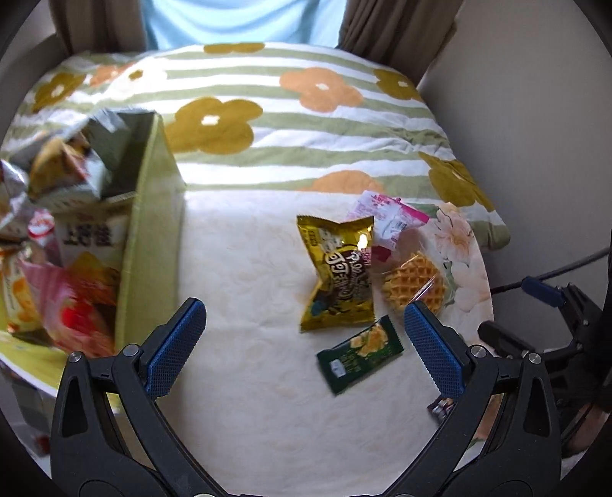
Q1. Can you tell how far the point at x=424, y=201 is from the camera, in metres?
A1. I'd say 0.517 m.

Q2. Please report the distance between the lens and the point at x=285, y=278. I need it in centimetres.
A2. Its depth is about 25.7 cm.

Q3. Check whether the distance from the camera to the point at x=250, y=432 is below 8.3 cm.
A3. no

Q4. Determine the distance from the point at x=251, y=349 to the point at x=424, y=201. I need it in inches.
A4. Roughly 19.4 in in a straight line.

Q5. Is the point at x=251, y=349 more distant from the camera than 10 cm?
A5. yes

